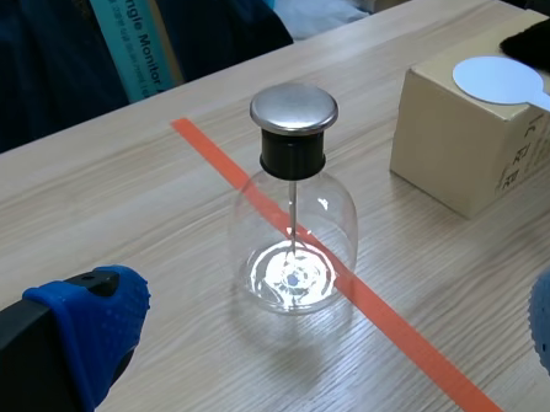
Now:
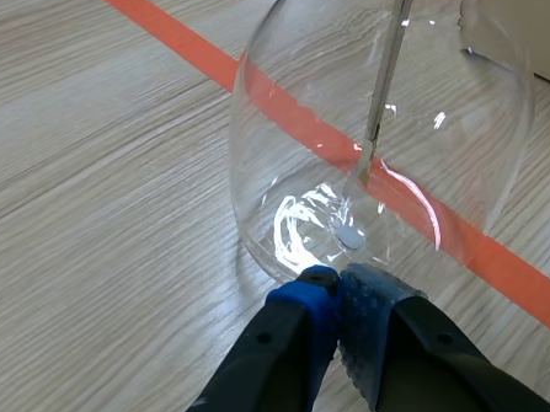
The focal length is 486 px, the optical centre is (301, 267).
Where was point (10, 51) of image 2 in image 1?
[130, 168]
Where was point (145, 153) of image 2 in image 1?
[196, 230]
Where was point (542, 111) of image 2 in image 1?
[421, 215]
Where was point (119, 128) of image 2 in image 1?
[184, 216]
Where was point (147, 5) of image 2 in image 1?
[206, 141]
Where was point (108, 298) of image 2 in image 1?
[171, 301]
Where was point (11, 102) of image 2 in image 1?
[130, 199]
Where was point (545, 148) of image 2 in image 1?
[415, 237]
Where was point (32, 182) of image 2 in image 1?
[138, 243]
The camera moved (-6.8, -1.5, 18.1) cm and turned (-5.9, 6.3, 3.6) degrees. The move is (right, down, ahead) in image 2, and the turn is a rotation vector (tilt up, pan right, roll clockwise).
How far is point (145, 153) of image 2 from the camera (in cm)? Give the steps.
Match in image 1: (196, 230)
Lens distortion: small
Without the rotation = (196, 230) rotated by (5.9, -6.3, -3.6) degrees = (133, 186)
Parallax in y = 186 − 153 = 33 px
Pixels from centre = 186 − 267 = -81 px
Depth = (focal length × move down − pixels from centre × move ahead) ÷ parallax = (486 × (-1.5) − (-81) × 18.1) ÷ 33 = (-729 − (-1466.1)) ÷ 33 = 737.1 ÷ 33 = 22.3 cm
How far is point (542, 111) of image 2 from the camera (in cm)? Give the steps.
Match in image 1: (421, 215)
Lens distortion: small
Without the rotation = (421, 215) rotated by (5.9, -6.3, -3.6) degrees = (362, 159)
Parallax in x = 362 − 542 = -180 px
Pixels from centre = 362 − 301 = 61 px
Depth = (focal length × move right − pixels from centre × move ahead) ÷ parallax = (486 × (-6.8) − 61 × 18.1) ÷ (-180) = (-3304.8 − 1104.1) ÷ (-180) = -4408.9 ÷ (-180) = 24.5 cm
